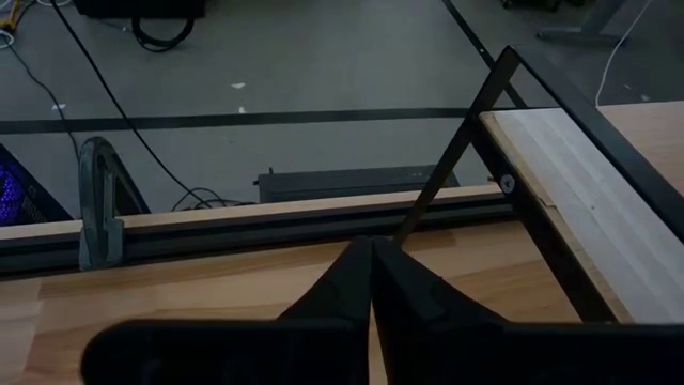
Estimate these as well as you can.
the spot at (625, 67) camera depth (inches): 88.6
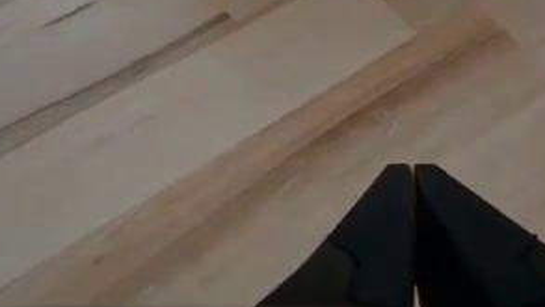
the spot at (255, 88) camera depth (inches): 8.4
